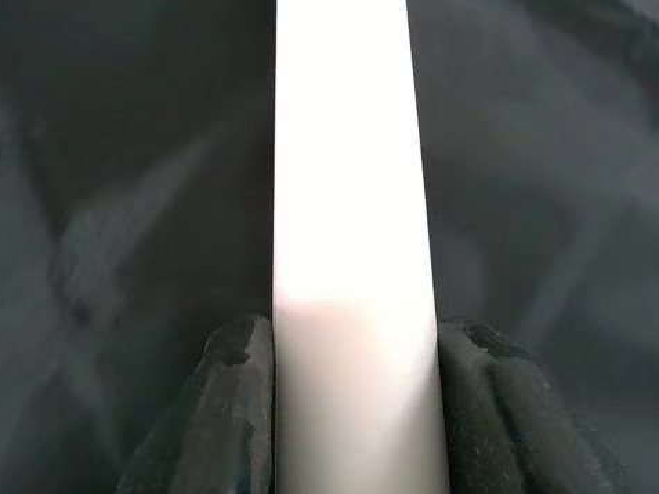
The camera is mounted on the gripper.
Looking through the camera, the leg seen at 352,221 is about 94 mm away.
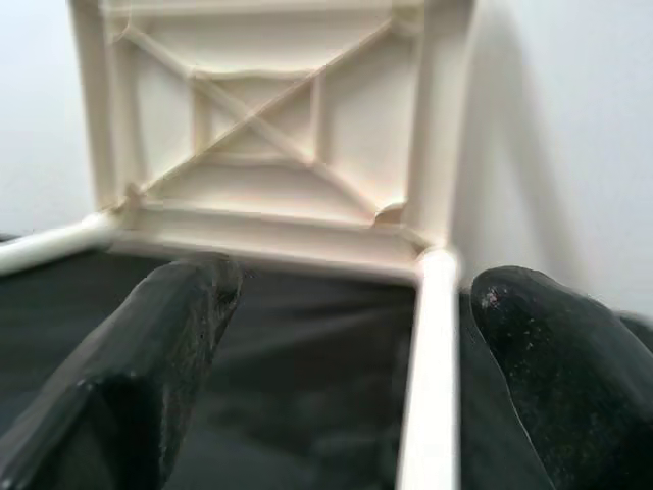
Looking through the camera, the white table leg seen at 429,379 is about 227 mm away.
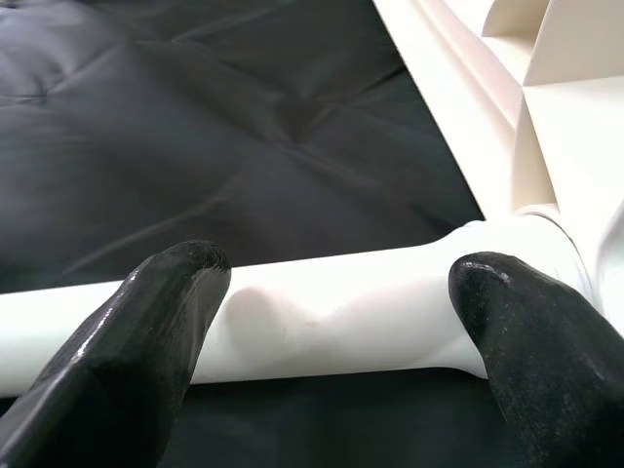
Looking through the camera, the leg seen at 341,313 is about 106 mm away.
